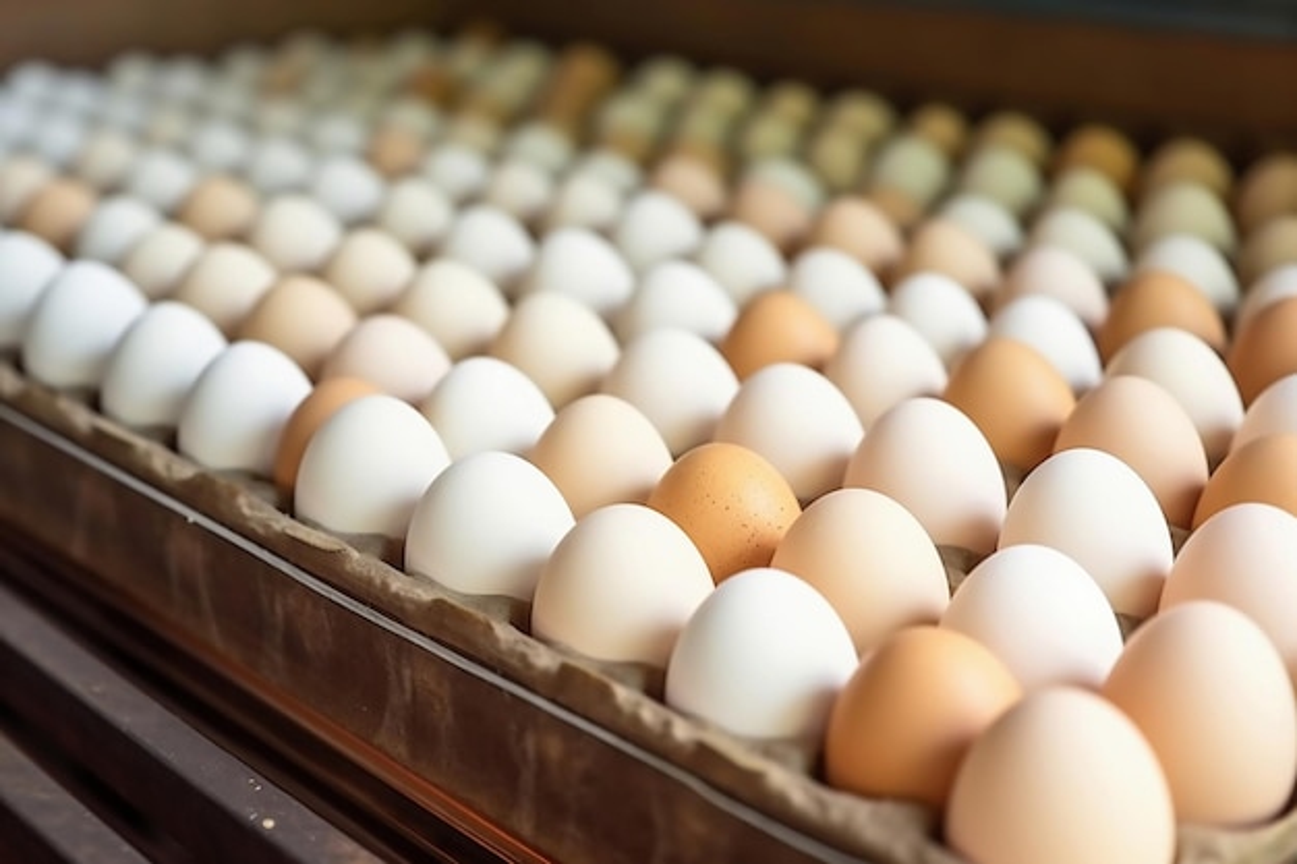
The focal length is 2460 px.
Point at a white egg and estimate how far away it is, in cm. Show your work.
Location: (487, 527)
Opposite edges: (405, 560), (562, 496)
Size in the image = sqrt((562 - 405)**2 + (560 - 496)**2) = 170 px
Actual size ~ 4.5 cm
Distance = focal length * actual size / size in the image = 2460 * 4.5 / 170 = 65.1 cm
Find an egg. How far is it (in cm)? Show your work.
Location: (914, 715)
Opposite edges: (838, 788), (985, 649)
Size in the image = sqrt((985 - 838)**2 + (788 - 649)**2) = 202 px
Actual size ~ 4.6 cm
Distance = focal length * actual size / size in the image = 2460 * 4.6 / 202 = 56.0 cm
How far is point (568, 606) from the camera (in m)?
0.617
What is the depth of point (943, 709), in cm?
55.4
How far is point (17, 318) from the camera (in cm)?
84.7
